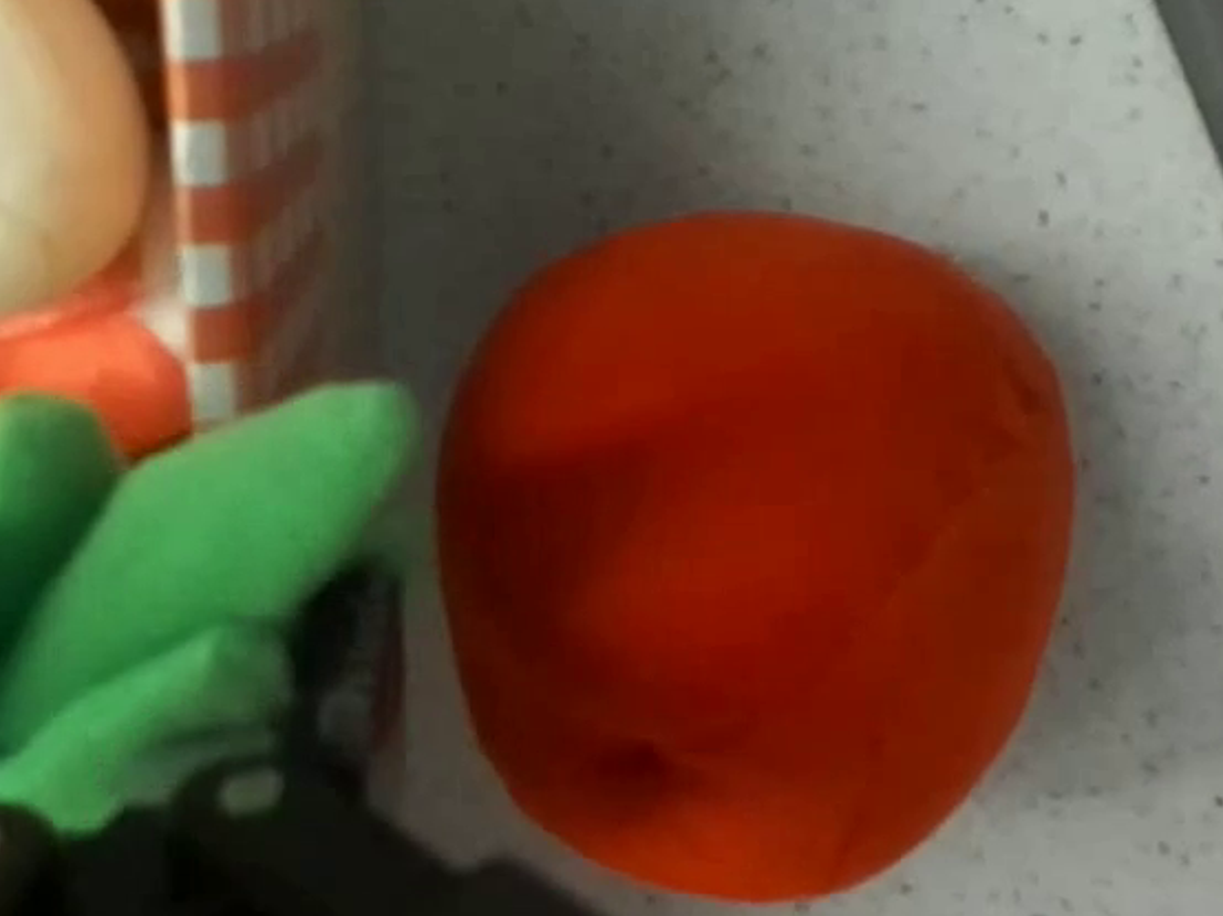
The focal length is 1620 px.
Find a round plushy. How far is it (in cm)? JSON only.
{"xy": [751, 497], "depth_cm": 16.2}
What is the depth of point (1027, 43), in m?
0.210
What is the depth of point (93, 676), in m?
0.137
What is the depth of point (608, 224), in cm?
23.2
